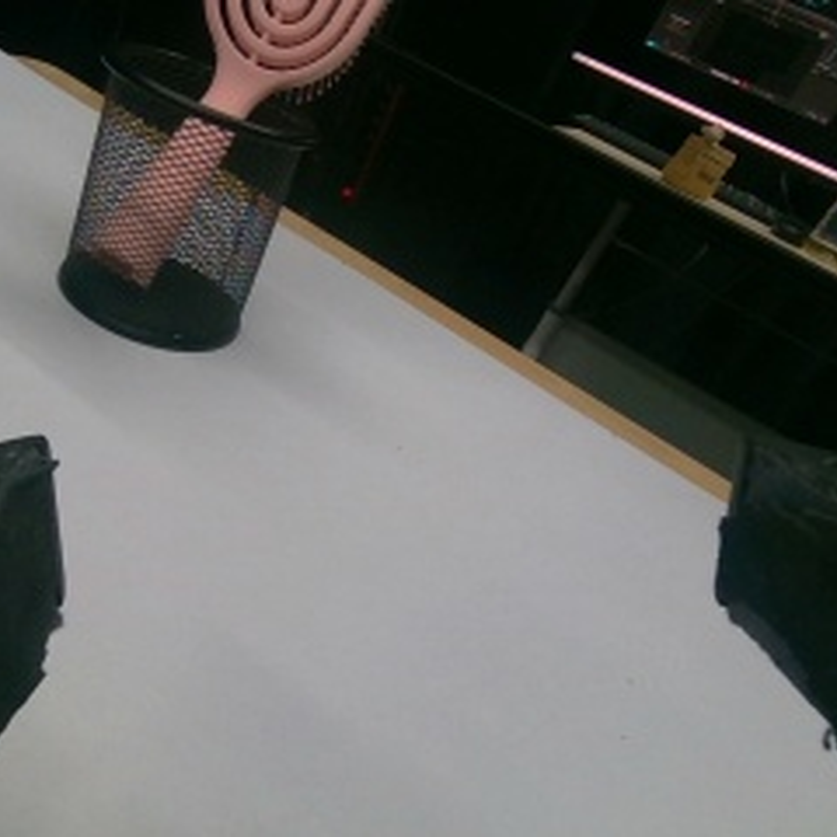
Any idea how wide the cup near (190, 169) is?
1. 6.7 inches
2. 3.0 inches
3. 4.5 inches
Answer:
2. 3.0 inches
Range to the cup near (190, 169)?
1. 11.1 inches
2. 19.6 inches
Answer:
1. 11.1 inches
